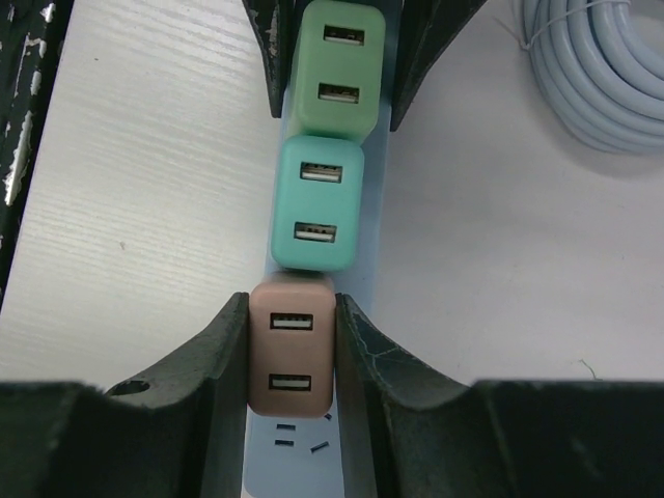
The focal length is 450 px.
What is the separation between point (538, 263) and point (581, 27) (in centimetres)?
11.0

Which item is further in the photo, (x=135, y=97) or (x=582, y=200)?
(x=582, y=200)

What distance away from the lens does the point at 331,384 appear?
0.425ft

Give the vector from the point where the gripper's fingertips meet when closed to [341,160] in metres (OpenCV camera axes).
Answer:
(0.016, -0.043, -0.017)

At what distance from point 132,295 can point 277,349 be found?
0.129 meters

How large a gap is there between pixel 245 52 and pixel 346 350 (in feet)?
0.575

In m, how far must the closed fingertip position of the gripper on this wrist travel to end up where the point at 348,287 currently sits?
0.023

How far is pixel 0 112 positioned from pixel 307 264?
0.187m

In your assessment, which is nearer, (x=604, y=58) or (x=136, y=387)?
(x=136, y=387)

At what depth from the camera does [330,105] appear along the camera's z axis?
13.2cm

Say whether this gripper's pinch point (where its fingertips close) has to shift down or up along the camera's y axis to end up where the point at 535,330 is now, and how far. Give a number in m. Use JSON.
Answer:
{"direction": "down", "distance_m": 0.026}

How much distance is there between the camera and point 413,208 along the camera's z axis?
0.232m

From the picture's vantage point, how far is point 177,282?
0.733 feet

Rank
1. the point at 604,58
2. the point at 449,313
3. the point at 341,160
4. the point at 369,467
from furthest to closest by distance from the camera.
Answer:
the point at 449,313 > the point at 604,58 > the point at 341,160 > the point at 369,467

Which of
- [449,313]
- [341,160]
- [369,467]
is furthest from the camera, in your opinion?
[449,313]

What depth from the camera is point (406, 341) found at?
0.238 meters

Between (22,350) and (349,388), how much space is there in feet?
0.701

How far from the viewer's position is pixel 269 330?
126 millimetres

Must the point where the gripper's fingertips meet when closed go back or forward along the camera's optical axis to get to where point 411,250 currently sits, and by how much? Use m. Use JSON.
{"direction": "forward", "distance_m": 0.085}

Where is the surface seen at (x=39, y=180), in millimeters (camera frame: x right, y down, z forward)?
(-146, -35, 212)

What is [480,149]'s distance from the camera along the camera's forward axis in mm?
233

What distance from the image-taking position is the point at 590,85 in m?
0.199

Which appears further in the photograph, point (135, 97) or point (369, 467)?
point (135, 97)

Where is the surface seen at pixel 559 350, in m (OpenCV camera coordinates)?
(0.120, 0.054, 0.246)

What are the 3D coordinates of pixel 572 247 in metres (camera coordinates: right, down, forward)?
(0.124, -0.001, 0.242)

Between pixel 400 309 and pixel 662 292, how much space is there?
0.139 m

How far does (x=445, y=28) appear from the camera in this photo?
14.8 cm
